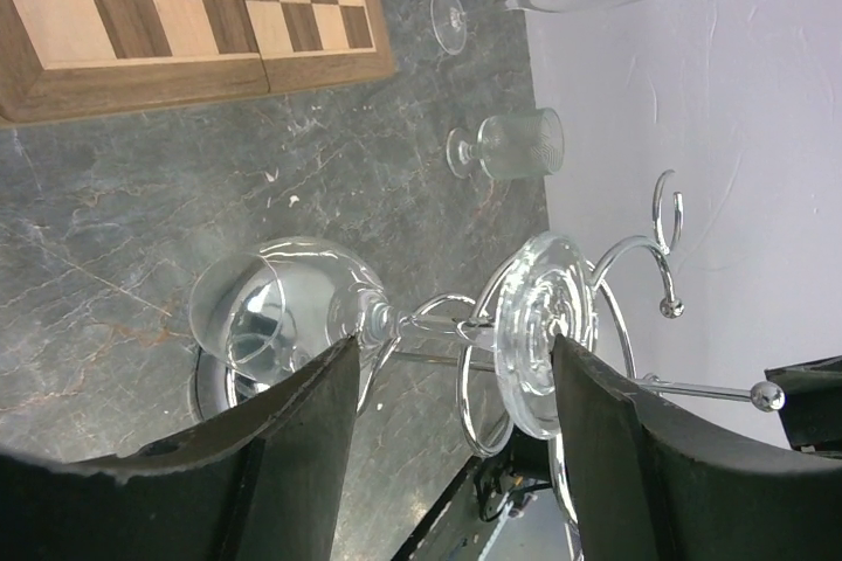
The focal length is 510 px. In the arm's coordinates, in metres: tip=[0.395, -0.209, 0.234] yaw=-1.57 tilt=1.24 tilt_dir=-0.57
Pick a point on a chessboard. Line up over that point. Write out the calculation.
Chessboard: pixel (63, 59)
Where the gripper would land: (104, 326)
Error right in the image ≈ -0.032 m
Error up in the image ≈ 0.124 m
Image right, in the arm's axes = (cos(yaw), sin(yaw)) = (cos(-1.57), sin(-1.57)) = (0.001, -1.000)
Image up, in the arm's axes = (-sin(yaw), cos(yaw)) = (1.000, 0.001)
Move = error right × image right + error up × image up = -0.032 × (0.001, -1.000) + 0.124 × (1.000, 0.001) = (0.124, 0.032) m
Goal = tip + move = (0.395, -0.209) + (0.124, 0.032) = (0.519, -0.177) m
Distance to move = √(0.124² + 0.032²) = 0.128 m
Lined up to begin with (within 0.02 m)? 0.128 ≥ 0.02, so no
